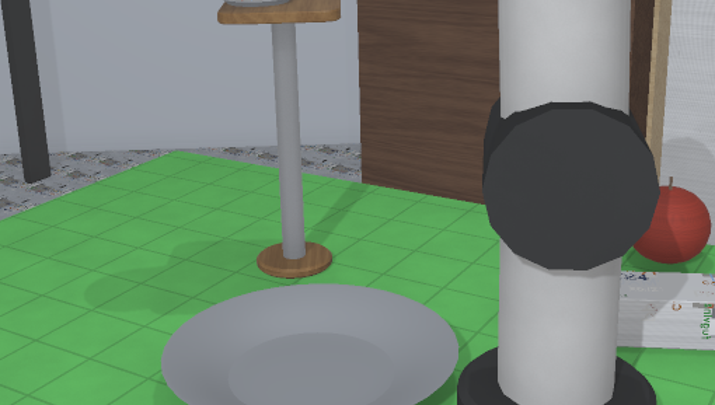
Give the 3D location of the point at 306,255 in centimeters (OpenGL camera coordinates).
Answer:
(-4.1, -4.3, -79.9)

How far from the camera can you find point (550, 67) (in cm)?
46.4

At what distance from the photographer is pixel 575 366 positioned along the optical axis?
516mm

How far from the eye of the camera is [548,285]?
503 millimetres

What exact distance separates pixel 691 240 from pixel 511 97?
0.33m

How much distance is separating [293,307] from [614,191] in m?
0.30

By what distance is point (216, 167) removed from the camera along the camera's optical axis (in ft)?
3.43

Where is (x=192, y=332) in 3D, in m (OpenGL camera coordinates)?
(-0.109, -0.086, -0.656)

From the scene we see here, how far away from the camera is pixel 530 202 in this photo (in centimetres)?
47.4

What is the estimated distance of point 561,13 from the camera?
0.45m

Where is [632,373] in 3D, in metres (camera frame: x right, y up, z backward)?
(0.155, -0.096, -0.563)

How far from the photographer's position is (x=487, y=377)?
56.3cm

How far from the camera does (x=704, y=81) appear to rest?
1668 millimetres

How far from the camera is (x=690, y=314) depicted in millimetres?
649
